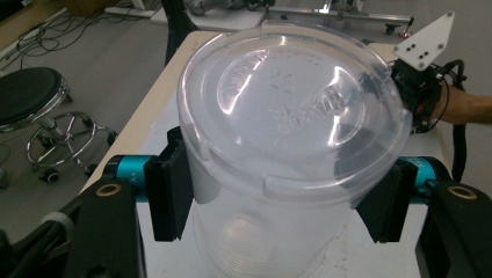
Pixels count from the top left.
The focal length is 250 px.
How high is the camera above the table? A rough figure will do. 36 cm
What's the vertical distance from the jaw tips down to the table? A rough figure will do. 26 cm
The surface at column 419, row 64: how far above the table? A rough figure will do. 15 cm
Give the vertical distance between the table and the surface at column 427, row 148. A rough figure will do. 0 cm
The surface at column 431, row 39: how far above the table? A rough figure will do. 17 cm
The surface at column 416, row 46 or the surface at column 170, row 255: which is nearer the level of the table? the surface at column 170, row 255
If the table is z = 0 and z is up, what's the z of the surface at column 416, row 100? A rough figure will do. 10 cm
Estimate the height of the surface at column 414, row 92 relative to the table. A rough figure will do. 10 cm
